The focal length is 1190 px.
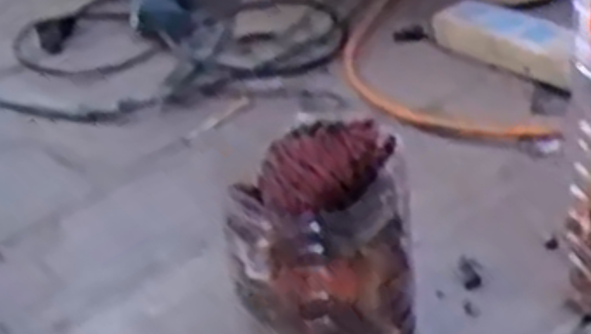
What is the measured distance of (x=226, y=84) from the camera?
1054mm

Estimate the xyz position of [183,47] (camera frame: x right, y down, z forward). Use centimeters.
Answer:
(-10.5, -11.2, 113.6)

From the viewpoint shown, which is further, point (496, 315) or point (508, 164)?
point (508, 164)

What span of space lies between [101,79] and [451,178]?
0.412 meters

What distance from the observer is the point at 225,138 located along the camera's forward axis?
0.940 meters

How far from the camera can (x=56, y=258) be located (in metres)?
0.885

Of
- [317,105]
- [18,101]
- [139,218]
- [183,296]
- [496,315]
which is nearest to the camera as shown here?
[496,315]

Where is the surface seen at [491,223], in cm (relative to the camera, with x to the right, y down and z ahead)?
(13.0, 3.8, 78.3)

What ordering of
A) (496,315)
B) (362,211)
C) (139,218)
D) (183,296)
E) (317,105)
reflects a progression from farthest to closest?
(317,105)
(139,218)
(183,296)
(496,315)
(362,211)

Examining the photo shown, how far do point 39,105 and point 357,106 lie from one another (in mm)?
318

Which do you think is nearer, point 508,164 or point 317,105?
point 508,164

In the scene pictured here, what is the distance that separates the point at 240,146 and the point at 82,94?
9.31 inches

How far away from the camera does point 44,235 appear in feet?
3.087

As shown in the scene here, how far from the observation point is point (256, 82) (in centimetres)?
105.1

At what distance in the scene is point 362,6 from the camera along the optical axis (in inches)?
45.44

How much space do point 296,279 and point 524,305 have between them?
0.633ft

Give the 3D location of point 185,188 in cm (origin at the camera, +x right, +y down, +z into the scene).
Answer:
(-8.3, 1.6, 91.2)

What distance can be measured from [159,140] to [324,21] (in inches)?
10.14

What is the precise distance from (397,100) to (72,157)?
10.92 inches

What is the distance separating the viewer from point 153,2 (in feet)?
3.892

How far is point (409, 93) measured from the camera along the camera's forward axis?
3.144 ft

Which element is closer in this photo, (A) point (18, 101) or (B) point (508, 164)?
(B) point (508, 164)

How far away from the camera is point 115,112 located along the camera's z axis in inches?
41.93
